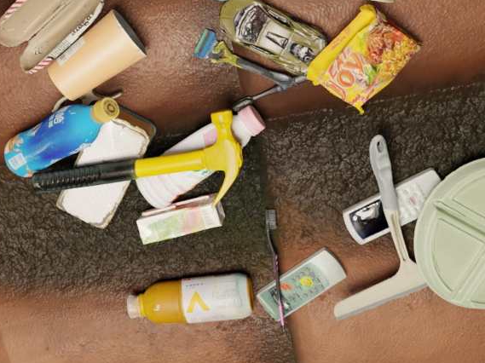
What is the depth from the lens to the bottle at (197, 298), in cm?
118.2
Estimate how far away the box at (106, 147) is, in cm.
113.6
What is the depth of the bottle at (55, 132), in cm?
108.3
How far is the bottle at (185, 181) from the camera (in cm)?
111.1
